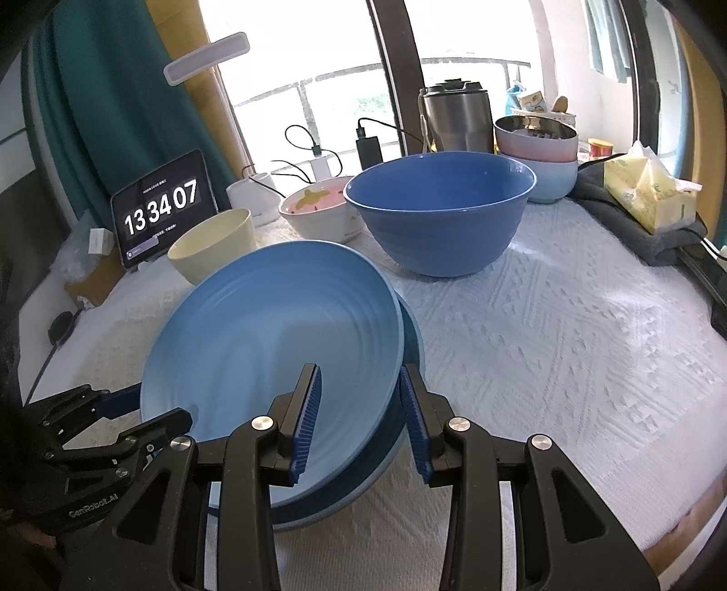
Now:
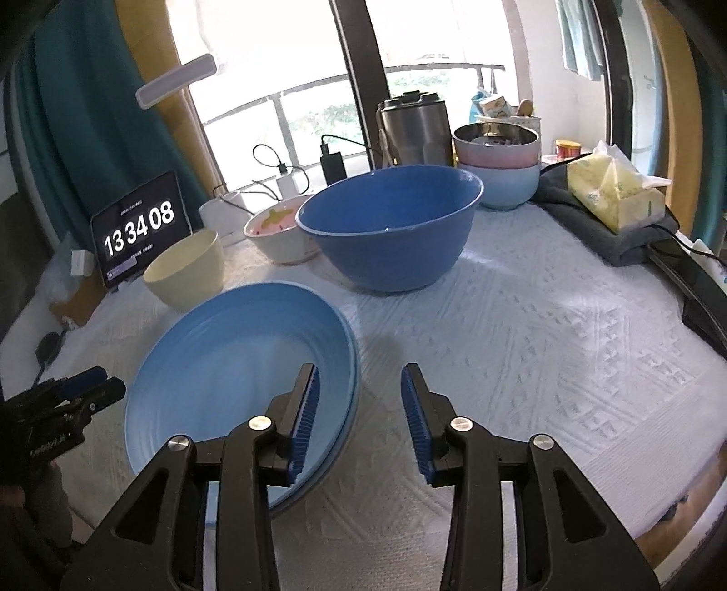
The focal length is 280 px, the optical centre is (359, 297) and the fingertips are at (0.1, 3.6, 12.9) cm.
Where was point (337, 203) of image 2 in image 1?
[386, 182]
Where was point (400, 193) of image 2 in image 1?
[449, 178]
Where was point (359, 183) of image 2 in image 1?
[406, 164]
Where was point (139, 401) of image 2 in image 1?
[154, 376]
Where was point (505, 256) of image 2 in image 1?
[548, 249]
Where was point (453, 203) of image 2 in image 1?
[502, 191]
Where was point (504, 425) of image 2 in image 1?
[558, 416]
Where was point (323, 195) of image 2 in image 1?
[370, 173]
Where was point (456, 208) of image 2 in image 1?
[508, 196]
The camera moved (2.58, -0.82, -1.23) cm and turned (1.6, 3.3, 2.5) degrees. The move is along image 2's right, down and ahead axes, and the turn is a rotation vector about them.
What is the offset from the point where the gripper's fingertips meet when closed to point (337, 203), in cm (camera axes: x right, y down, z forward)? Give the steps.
Match in image 1: (386, 182)
Lens distortion: too large to triangulate
Estimated depth ≈ 28.7 cm
Right of the camera ≈ -2.4 cm
Down from the camera ≈ -10.0 cm
Offset = (right, down, depth) − fingertips = (-2.4, -10.0, 28.7) − (0.1, 3.6, 12.9) = (-2.5, -13.6, 15.8) cm
If I closed now, would that point be between the fingertips? no
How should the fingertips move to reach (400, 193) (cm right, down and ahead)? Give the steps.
Match in image 1: (449, 178)
Lens distortion: too large to triangulate
Estimated depth ≈ 29.4 cm
Right of the camera ≈ 4.6 cm
Down from the camera ≈ -11.5 cm
Offset = (right, down, depth) − fingertips = (4.6, -11.5, 29.4) − (0.1, 3.6, 12.9) = (4.5, -15.1, 16.5) cm
If I closed now, would that point be between the fingertips? no
